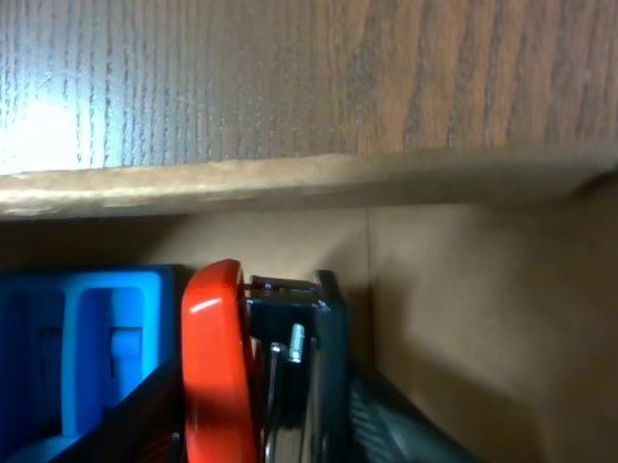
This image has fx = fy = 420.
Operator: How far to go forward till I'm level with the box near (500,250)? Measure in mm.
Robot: 62 mm
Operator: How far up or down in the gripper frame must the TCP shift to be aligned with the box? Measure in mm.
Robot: 2 mm up
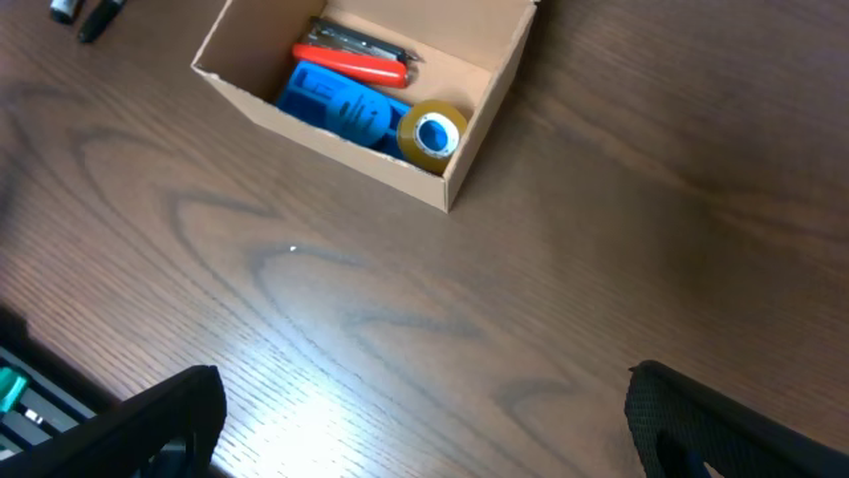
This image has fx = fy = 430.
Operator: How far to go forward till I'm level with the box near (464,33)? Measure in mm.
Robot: 301 mm
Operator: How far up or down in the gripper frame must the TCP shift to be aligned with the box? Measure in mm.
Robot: 76 mm up
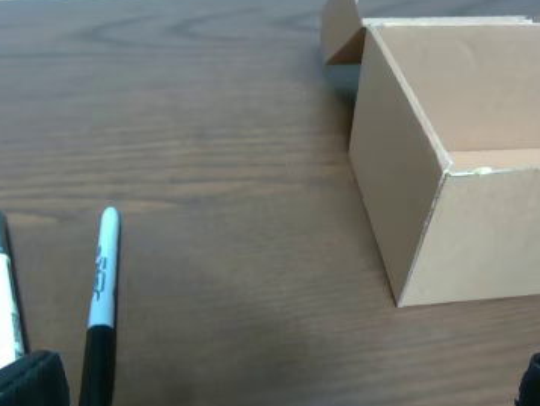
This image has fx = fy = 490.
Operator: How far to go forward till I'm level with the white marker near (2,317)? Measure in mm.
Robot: 118 mm
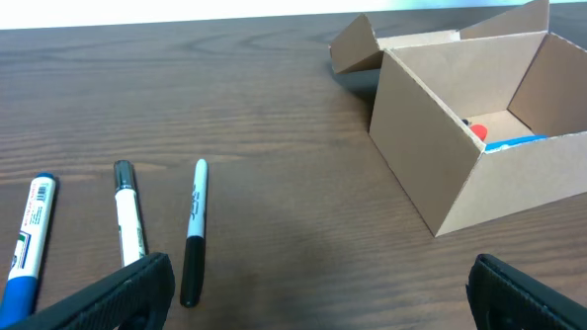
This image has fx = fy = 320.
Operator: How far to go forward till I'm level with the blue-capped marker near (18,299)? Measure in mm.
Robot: 71 mm
